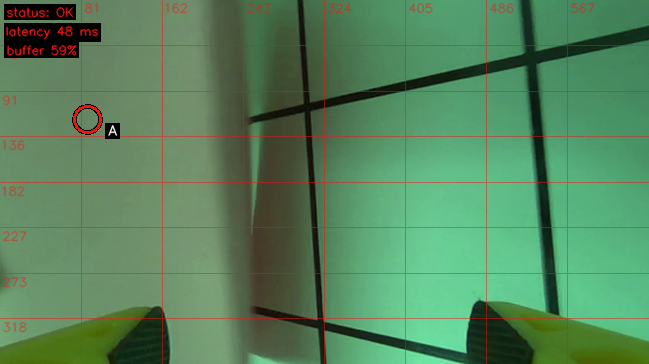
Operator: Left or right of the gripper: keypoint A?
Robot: left
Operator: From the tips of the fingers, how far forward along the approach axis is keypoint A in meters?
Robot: 0.067
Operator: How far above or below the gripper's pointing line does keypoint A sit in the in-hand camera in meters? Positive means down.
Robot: -0.019
